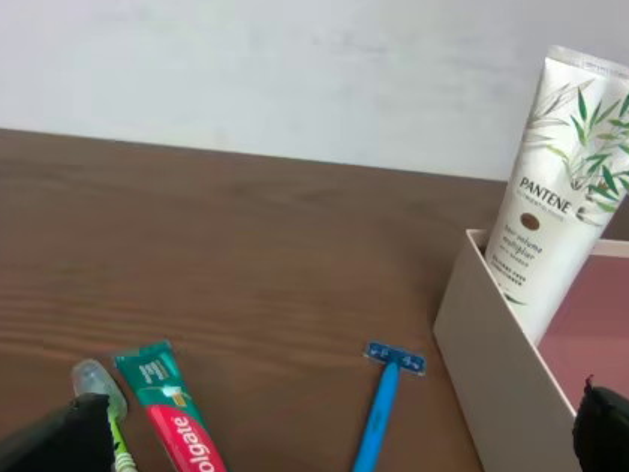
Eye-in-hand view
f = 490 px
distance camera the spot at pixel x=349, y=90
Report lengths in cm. ~56.7 centimetres
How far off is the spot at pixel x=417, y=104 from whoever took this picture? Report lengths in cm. ~57.9 centimetres
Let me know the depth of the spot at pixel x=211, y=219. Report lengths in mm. ~465 millimetres
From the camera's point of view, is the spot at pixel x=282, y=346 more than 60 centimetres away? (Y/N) N
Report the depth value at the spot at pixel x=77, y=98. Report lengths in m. ~0.564 metres
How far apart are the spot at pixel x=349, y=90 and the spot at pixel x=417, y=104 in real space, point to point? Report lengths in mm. ~83 millimetres
